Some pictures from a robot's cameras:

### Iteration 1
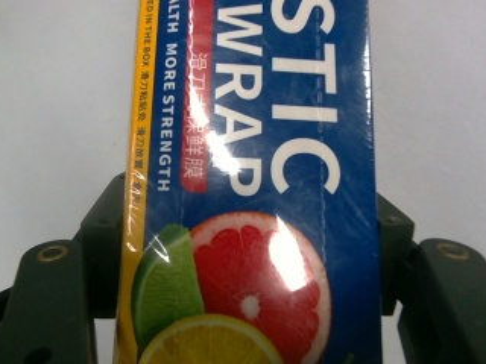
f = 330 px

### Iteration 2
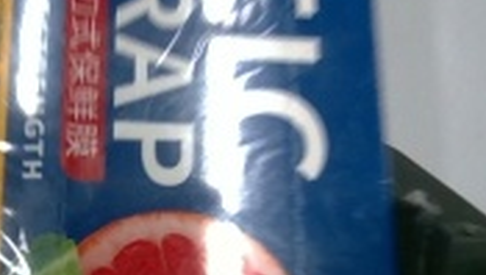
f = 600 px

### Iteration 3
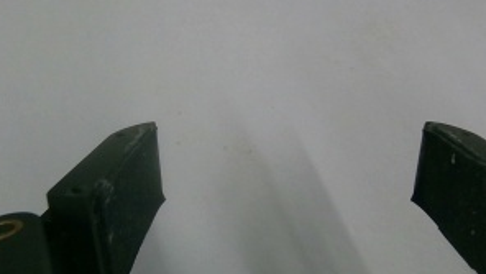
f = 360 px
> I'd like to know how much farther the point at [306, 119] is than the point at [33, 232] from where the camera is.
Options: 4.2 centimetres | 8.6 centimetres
8.6 centimetres
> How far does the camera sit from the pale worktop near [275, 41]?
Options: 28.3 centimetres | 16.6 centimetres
16.6 centimetres
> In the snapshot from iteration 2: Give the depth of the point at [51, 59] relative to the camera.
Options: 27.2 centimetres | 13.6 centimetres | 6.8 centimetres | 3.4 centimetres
6.8 centimetres
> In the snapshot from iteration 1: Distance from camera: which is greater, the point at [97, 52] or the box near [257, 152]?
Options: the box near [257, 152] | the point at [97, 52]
the point at [97, 52]
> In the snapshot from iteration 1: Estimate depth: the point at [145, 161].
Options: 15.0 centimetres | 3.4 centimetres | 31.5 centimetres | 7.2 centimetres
7.2 centimetres
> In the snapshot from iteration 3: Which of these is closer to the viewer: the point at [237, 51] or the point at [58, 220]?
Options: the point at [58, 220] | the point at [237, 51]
the point at [58, 220]
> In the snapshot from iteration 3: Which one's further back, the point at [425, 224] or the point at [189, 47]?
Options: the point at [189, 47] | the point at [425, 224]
the point at [189, 47]
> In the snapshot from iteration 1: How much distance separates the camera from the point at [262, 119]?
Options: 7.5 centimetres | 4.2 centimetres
7.5 centimetres
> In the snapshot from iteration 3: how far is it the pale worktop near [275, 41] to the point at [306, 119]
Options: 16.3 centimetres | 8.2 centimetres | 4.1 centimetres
4.1 centimetres
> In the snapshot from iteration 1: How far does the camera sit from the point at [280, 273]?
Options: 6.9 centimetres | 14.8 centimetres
6.9 centimetres
